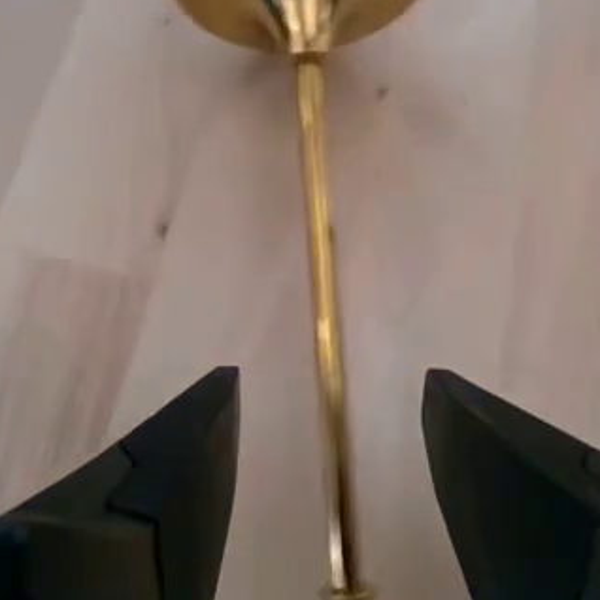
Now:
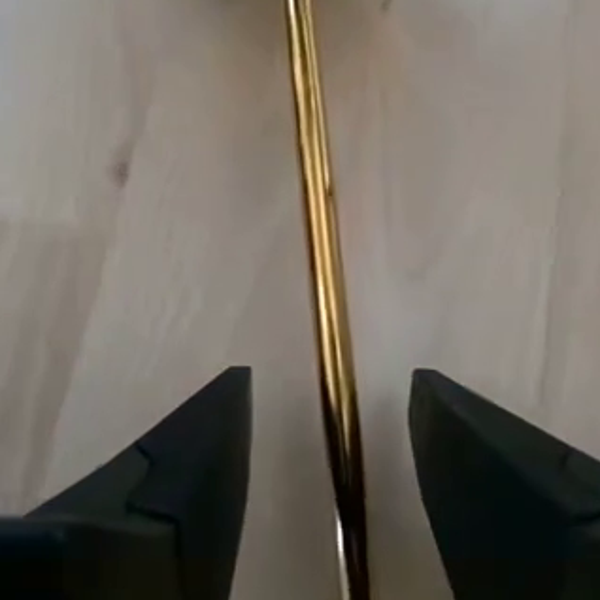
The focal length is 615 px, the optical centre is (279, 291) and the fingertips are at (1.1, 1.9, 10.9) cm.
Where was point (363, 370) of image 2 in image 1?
[354, 392]
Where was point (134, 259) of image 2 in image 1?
[172, 299]
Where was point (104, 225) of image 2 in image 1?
[149, 270]
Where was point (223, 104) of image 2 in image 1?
[245, 173]
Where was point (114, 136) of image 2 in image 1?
[156, 200]
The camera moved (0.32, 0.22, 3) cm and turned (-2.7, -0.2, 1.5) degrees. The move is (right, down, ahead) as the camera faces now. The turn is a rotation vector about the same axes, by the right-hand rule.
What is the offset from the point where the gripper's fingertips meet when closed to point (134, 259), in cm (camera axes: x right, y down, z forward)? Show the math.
In image 1: (172, 299)
Lens distortion: small
Corrected for the turn = (172, 299) rotated by (2.7, 0.2, -1.5) degrees = (174, 273)
Disparity in x = 174 - 134 = 40 px
Pixels from centre = 174 - 279 = -105 px
Depth = (focal length · move right - pixels from centre · move ahead) / disparity = (615 · 0.32 - (-105) · 3) / 40 = (196.8 - (-315)) / 40 = 511.8 / 40 = 12.8 cm
Right of the camera = (x - centre x) · depth / focal length = (134 - 279) · 12.8 / 615 = -3.0 cm
Down from the camera = (y - centre y) · depth / focal length = (259 - 291) · 12.8 / 615 = -0.7 cm
From the fingertips = (right, down, depth) - fingertips = (-3.0, -0.7, 12.8) - (1.1, 1.9, 10.9) = (-4.1, -2.6, 1.9) cm
Between the fingers? no
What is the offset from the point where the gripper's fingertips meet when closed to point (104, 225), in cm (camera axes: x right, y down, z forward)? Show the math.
In image 1: (149, 270)
Lens distortion: small
Corrected for the turn = (149, 270) rotated by (2.7, 0.2, -1.5) degrees = (150, 244)
Disparity in x = 150 - 104 = 46 px
Pixels from centre = 150 - 279 = -129 px
Depth = (focal length · move right - pixels from centre · move ahead) / disparity = (615 · 0.32 - (-129) · 3) / 46 = (196.8 - (-387)) / 46 = 583.8 / 46 = 12.7 cm
Right of the camera = (x - centre x) · depth / focal length = (104 - 279) · 12.7 / 615 = -3.6 cm
Down from the camera = (y - centre y) · depth / focal length = (225 - 291) · 12.7 / 615 = -1.4 cm
From the fingertips = (right, down, depth) - fingertips = (-3.6, -1.4, 12.7) - (1.1, 1.9, 10.9) = (-4.7, -3.3, 1.8) cm
Between the fingers? no
